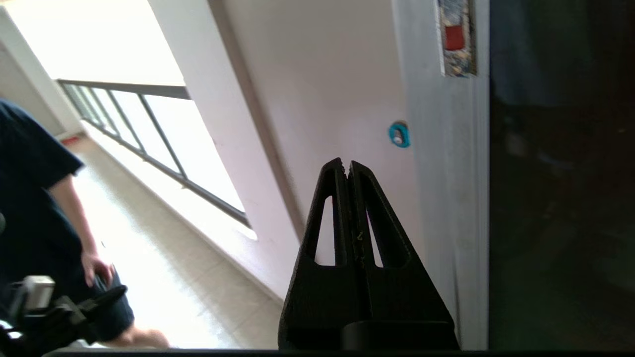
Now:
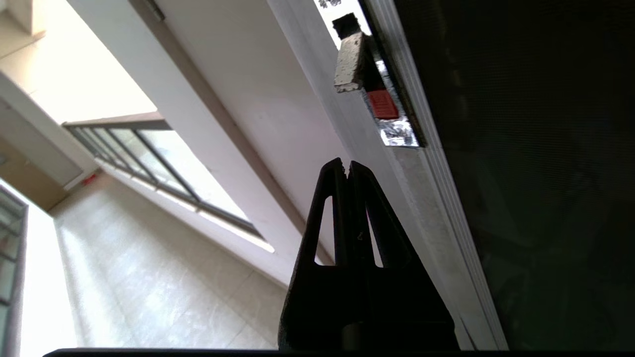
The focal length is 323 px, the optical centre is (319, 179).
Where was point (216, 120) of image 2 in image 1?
[240, 92]
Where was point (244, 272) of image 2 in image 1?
[214, 259]
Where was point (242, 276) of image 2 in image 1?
[211, 262]
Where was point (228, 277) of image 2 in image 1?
[197, 261]
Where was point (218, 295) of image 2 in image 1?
[182, 276]
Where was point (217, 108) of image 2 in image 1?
[243, 81]
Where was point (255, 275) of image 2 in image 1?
[225, 264]
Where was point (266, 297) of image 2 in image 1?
[232, 286]
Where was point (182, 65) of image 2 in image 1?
[223, 34]
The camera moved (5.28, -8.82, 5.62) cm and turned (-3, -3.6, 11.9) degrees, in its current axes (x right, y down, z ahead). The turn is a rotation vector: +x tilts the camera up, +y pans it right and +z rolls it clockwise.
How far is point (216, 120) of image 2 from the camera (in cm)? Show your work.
In image 1: (240, 92)
Lens distortion: small
Without the rotation = (240, 92) rotated by (3, 3.6, -11.9) degrees = (242, 91)
Shift in y = 91 - 120 = -29 px
Pixels from centre = 91 - 179 = -88 px
Depth = (focal length * move down - pixels from centre * move ahead) / shift = (323 * (-8.82) - (-88) * 5.62) / (-29) = (-2848.86 - (-494.56)) / (-29) = -2354.3 / (-29) = 81.2 cm
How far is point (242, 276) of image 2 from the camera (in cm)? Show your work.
In image 1: (211, 262)
Lens distortion: small
Without the rotation = (211, 262) rotated by (3, 3.6, -11.9) degrees = (251, 261)
Shift in y = 261 - 276 = -15 px
Pixels from centre = 261 - 179 = 82 px
Depth = (focal length * move down - pixels from centre * move ahead) / shift = (323 * (-8.82) - 82 * 5.62) / (-15) = (-2848.86 - 460.84) / (-15) = -3309.7 / (-15) = 220.6 cm
